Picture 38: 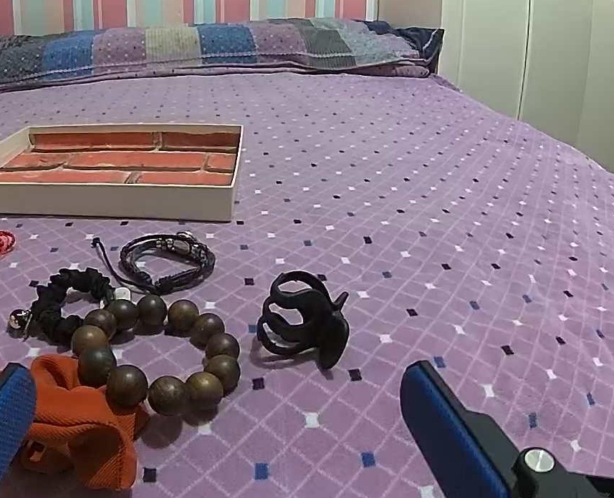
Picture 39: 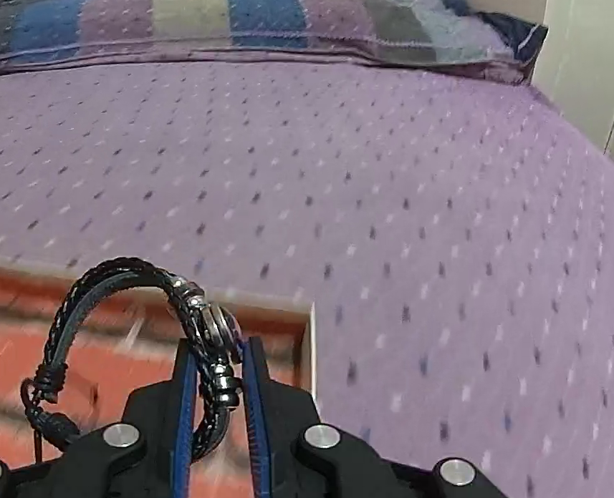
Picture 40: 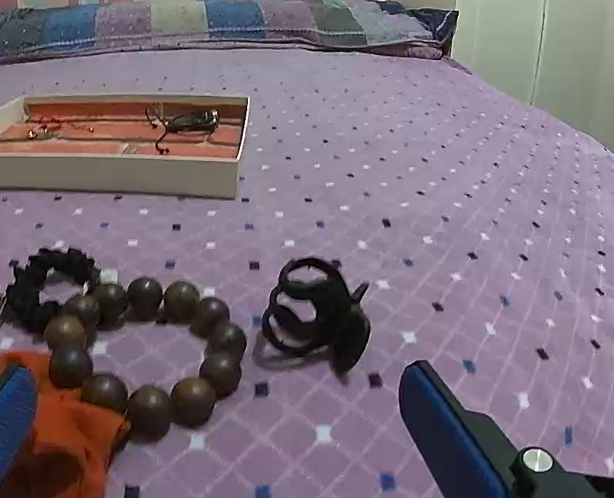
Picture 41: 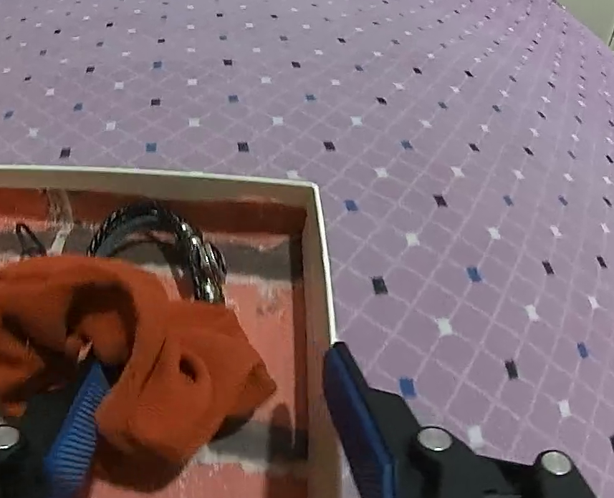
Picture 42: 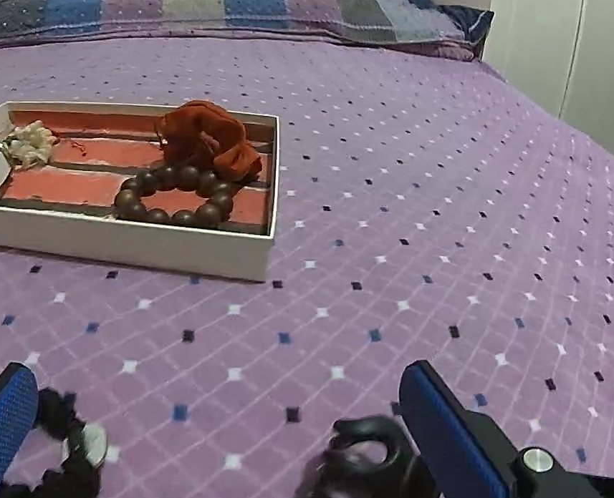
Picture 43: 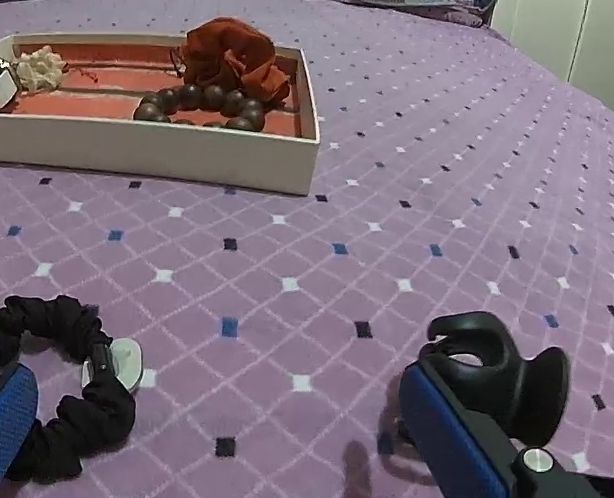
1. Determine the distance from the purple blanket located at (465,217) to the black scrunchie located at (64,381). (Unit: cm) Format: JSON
{"result_cm": 23.0}
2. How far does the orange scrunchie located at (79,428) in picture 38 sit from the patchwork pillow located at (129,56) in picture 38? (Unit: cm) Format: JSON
{"result_cm": 125.3}
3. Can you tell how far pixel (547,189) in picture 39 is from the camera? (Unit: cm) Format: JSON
{"result_cm": 54.8}
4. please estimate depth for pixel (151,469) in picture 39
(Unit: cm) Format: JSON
{"result_cm": 6.5}
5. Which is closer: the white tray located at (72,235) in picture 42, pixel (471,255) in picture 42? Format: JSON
{"result": "white tray located at (72,235) in picture 42"}
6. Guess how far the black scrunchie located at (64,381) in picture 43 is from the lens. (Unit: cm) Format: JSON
{"result_cm": 12.7}
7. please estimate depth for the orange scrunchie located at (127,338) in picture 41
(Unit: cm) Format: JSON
{"result_cm": 9.2}
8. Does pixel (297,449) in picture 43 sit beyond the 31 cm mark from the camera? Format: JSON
{"result": false}
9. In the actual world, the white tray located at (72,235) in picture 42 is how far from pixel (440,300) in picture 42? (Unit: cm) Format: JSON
{"result_cm": 24.6}
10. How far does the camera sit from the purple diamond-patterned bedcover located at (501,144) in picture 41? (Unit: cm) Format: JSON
{"result_cm": 29.5}
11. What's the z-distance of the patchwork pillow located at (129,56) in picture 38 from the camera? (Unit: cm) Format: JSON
{"result_cm": 113.1}
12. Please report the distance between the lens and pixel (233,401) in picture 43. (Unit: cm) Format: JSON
{"result_cm": 13.8}
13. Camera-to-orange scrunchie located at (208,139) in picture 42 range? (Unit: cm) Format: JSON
{"result_cm": 35.6}
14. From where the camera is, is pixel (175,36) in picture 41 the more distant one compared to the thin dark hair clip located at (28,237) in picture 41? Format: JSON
{"result": true}
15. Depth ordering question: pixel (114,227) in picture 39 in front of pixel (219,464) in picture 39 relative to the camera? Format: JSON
{"result": false}
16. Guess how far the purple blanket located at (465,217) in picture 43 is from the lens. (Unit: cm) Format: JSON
{"result_cm": 25.9}
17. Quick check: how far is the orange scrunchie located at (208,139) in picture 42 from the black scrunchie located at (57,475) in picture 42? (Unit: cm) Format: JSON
{"result_cm": 28.5}
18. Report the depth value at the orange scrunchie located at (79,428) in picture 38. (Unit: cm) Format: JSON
{"result_cm": 13.5}
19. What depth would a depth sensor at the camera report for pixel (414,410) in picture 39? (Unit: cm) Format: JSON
{"result_cm": 26.8}
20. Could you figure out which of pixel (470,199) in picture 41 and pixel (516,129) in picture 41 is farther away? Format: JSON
{"result": "pixel (516,129) in picture 41"}
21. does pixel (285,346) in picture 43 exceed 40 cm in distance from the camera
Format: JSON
{"result": false}
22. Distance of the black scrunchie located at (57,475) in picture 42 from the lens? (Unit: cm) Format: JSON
{"result_cm": 13.9}
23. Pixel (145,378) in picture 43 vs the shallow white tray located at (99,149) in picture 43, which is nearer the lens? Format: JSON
{"result": "pixel (145,378) in picture 43"}
